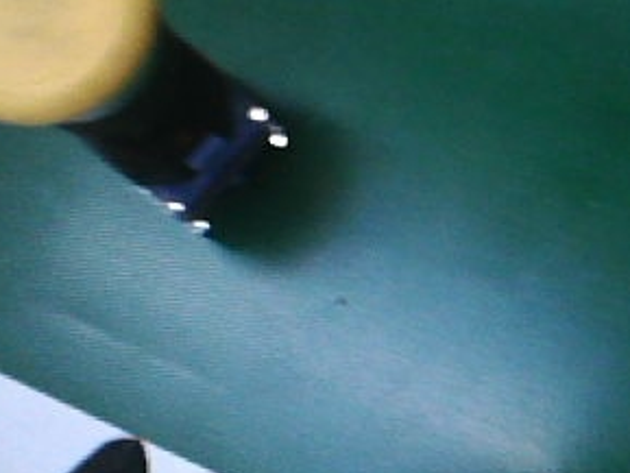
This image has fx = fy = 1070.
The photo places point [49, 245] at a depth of 24.7 centimetres.
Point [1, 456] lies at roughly 31.5 centimetres from the camera.
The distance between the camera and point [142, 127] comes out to 19.2 centimetres.
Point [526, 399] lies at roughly 21.9 centimetres from the camera.
